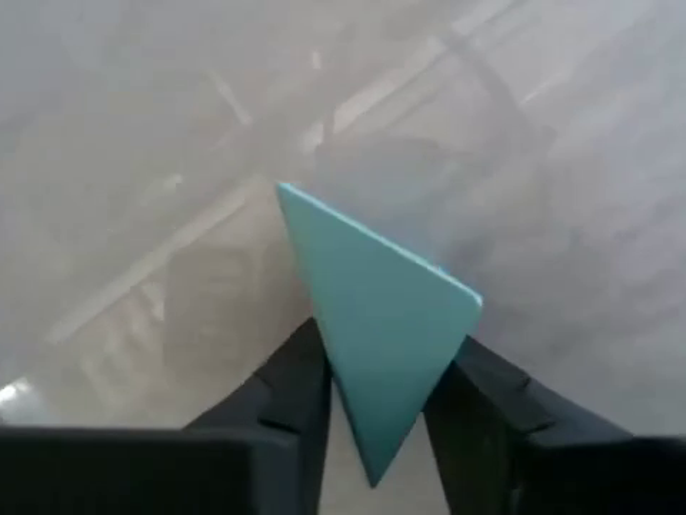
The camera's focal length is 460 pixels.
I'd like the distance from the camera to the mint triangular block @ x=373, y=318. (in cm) about 8.0 cm
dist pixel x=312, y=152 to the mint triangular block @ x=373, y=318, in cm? about 4.8 cm
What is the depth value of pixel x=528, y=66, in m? about 0.107 m
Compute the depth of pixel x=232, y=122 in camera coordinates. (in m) about 0.110 m
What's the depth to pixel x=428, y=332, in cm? about 8.0 cm
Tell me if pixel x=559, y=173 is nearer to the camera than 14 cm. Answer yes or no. yes
